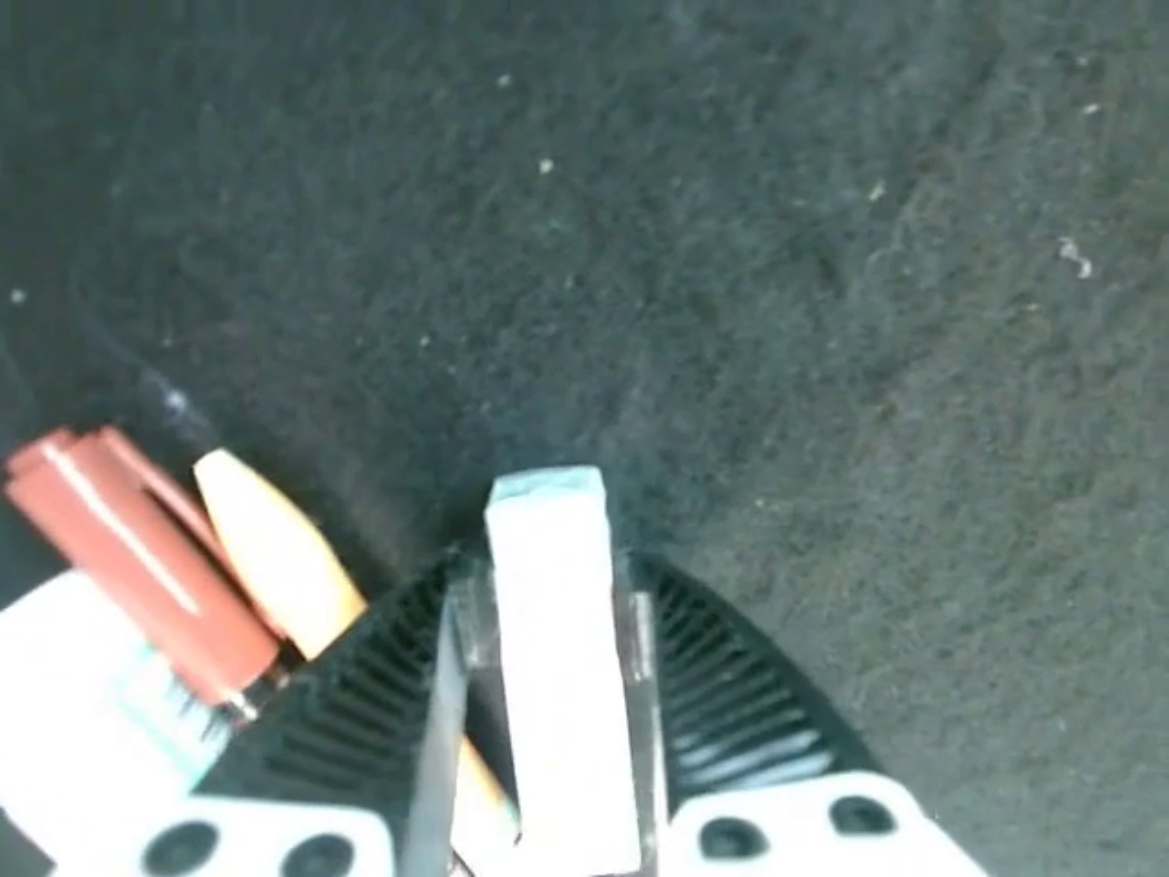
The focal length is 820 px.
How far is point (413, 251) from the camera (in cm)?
11.5
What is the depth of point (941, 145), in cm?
12.1
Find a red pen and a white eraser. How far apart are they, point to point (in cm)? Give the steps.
Red pen: pixel (92, 492), depth ~ 11.5 cm
White eraser: pixel (567, 671), depth ~ 12.4 cm
Offset in the image plane ~ 7.1 cm
Depth offset = 12.4 - 11.5 = 0.9 cm
Straight-line distance = sqrt(offset in the image plane**2 + depth offset**2) = sqrt(7.1**2 + 0.9**2) = 7.2 cm
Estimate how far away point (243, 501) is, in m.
0.12
